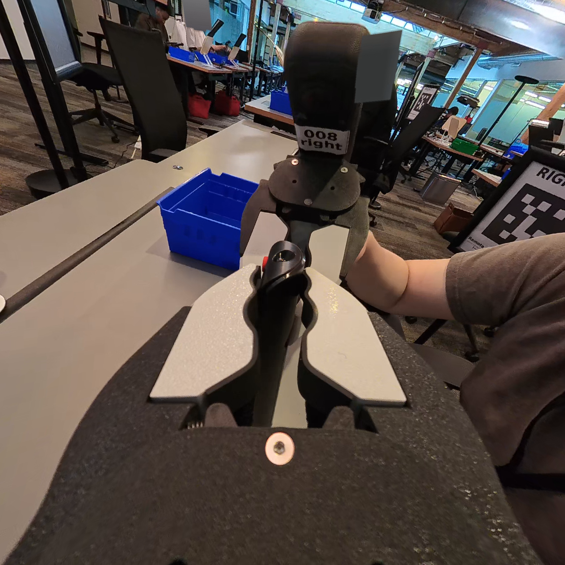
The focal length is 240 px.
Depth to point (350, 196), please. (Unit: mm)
180 millimeters.
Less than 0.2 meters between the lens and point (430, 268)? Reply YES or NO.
NO.
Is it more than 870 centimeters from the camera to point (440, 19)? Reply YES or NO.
NO.
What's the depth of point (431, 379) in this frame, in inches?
2.7 inches.
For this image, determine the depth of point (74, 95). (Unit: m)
3.268 meters.
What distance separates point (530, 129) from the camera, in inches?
84.6 inches.
